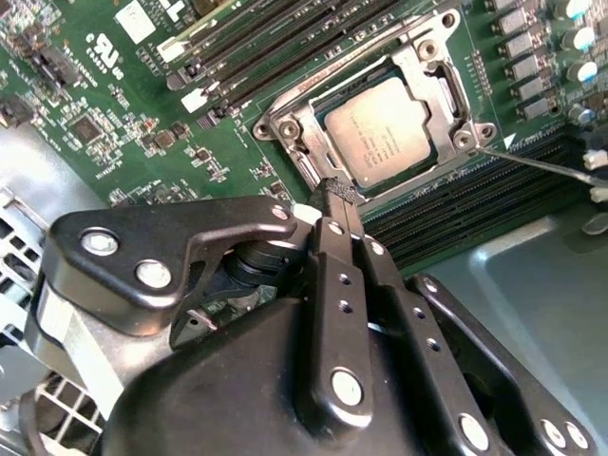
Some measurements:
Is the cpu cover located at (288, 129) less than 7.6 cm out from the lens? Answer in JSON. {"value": false}
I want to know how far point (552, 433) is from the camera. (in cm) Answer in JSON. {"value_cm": 7.9}
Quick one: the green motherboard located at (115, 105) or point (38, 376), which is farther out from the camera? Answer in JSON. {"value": "green motherboard located at (115, 105)"}
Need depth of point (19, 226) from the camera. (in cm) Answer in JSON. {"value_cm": 22.1}
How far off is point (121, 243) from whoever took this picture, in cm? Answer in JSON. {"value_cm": 7.3}
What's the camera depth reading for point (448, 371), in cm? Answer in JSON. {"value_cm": 7.8}
